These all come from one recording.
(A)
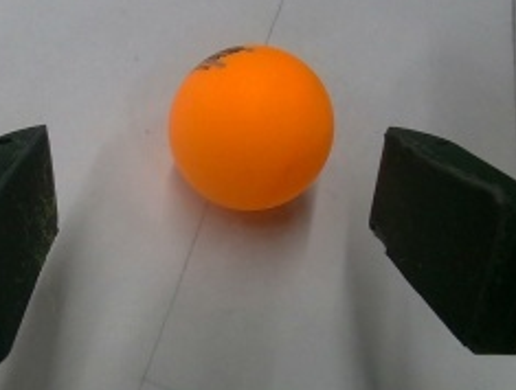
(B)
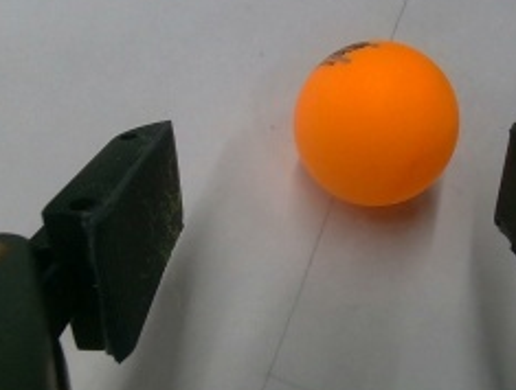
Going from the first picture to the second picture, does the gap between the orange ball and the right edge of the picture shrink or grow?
shrink
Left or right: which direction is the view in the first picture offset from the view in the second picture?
right
